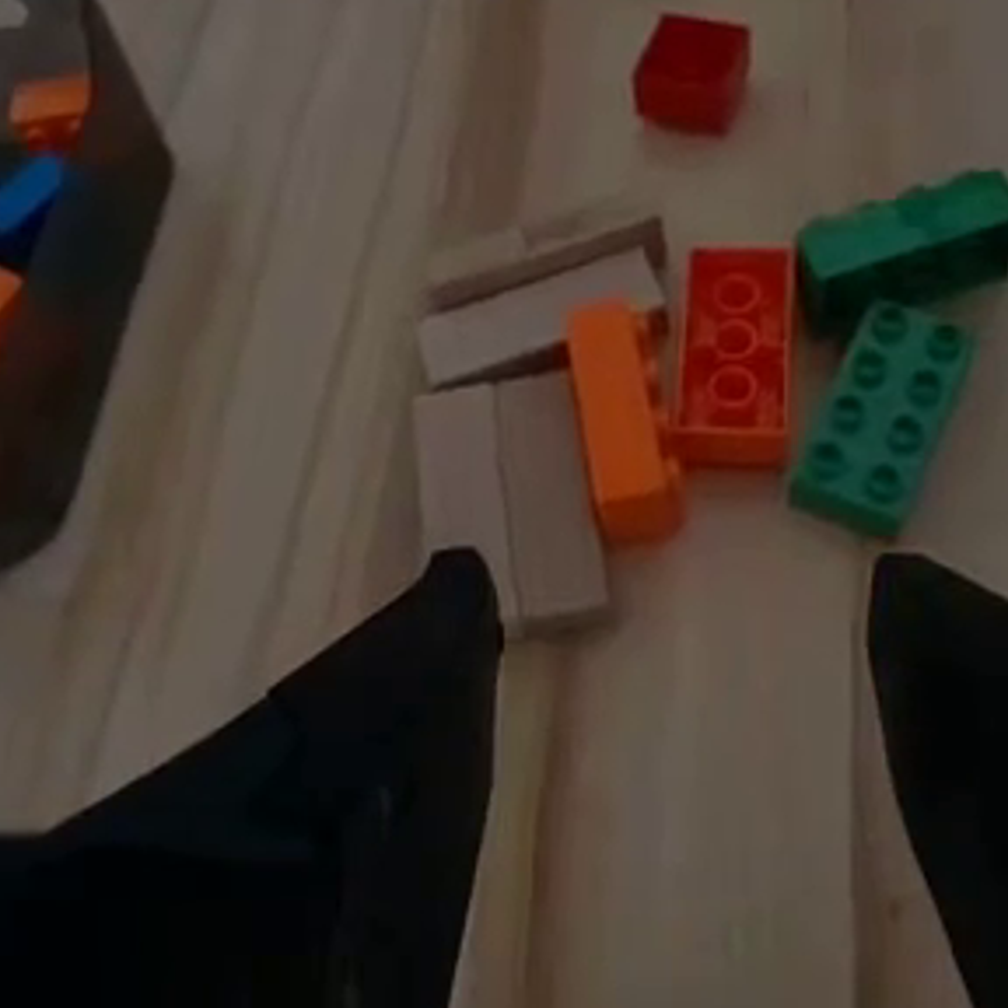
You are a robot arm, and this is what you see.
Is the list [the green brick at <880, 425>, the small red cube brick at <694, 64>] already sorted by image x from smallest to largest, with x growing rightward?
A) no
B) yes
A
In a selfie-style mirrored version of this photo, is the small red cube brick at <694, 64> on the left side?
A) yes
B) no
A
With zero at the image's left edge, would a horizontal ruler reading at the green brick at <880, 425> exceed one at the orange brick at <607, 337>?
A) yes
B) no
A
Picture a shutter sliding down over the image from the top. Which gets covered first: the small red cube brick at <694, 64> or the plain tan wooden block at <561, 568>?
A) the small red cube brick
B) the plain tan wooden block
A
